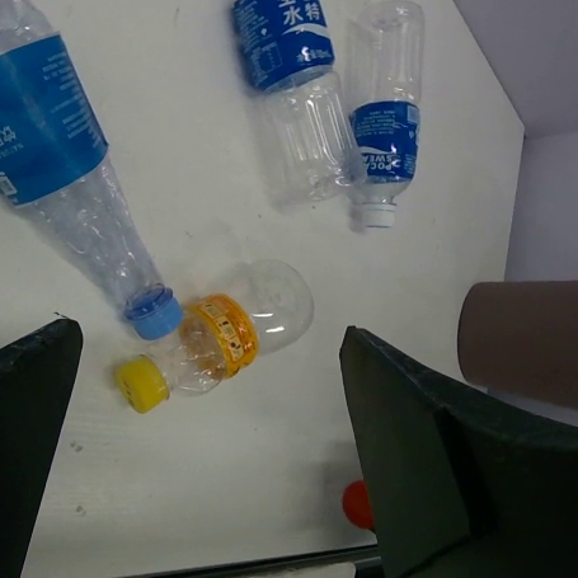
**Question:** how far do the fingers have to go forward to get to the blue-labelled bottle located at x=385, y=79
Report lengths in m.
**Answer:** Approx. 0.350 metres.

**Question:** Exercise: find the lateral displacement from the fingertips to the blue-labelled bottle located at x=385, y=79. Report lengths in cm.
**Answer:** 14.7 centimetres right, more or less.

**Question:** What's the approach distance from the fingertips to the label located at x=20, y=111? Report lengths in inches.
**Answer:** 4.7 inches.

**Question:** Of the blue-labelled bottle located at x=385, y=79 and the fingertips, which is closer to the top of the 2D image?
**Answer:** The blue-labelled bottle located at x=385, y=79 is closer to the top edge than the fingertips.

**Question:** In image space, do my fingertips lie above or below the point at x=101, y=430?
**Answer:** The fingertips appear above the point at x=101, y=430 in the frame.

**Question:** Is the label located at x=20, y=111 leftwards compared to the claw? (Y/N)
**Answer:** Y

